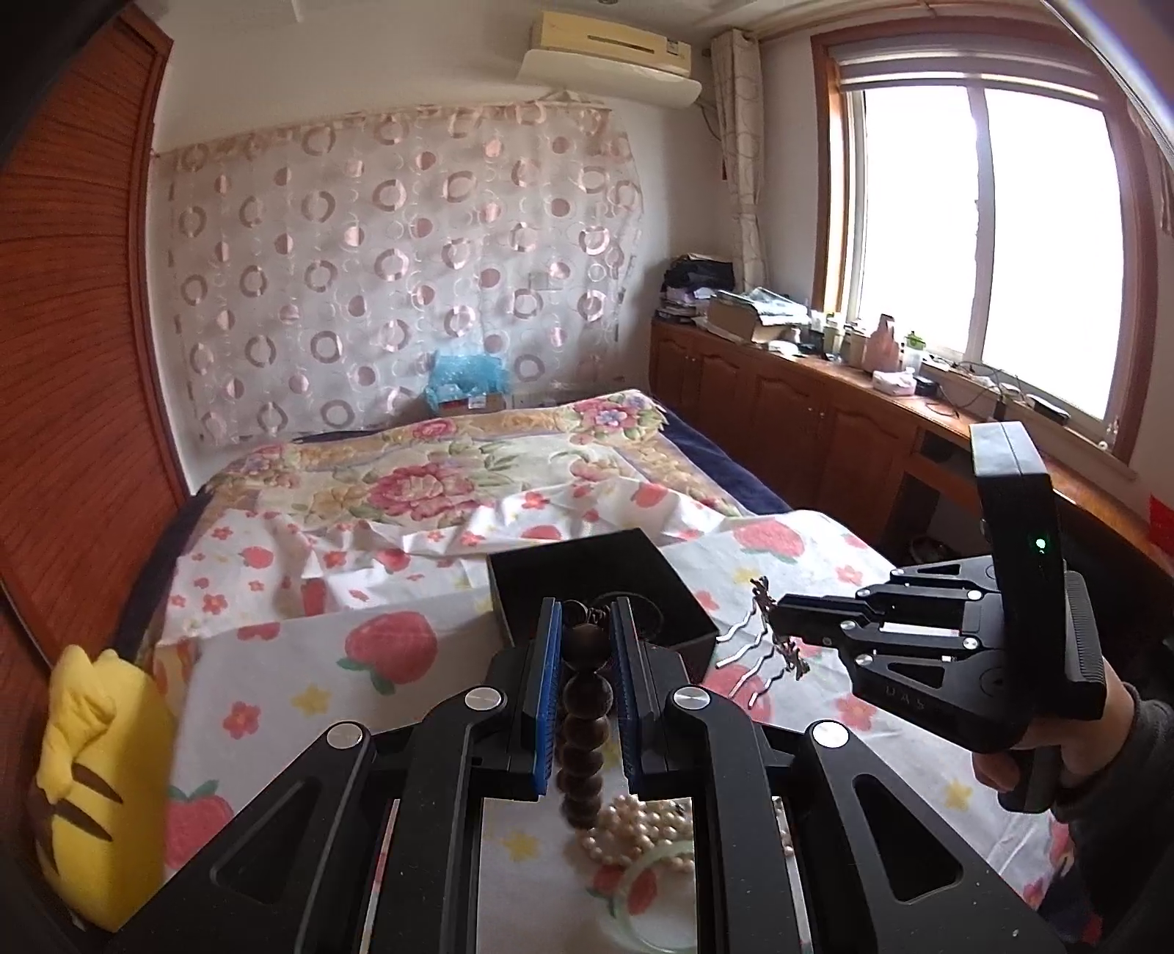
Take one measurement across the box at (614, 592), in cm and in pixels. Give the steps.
Actual size ≈ 15.6 cm
Opposite edges: (488, 573), (699, 605)
Size in pixels = √((699 - 488)² + (605 - 573)²) = 213 px
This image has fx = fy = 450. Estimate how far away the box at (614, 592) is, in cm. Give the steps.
Depth = focal length · actual size / size in pixels = 450 · 15.6 / 213 = 33.0 cm
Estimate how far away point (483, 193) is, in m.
1.618
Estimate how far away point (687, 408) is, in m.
2.151
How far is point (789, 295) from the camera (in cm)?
183.3
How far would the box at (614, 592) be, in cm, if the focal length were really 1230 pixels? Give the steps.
Depth = focal length · actual size / size in pixels = 1230 · 15.6 / 213 = 90.1 cm
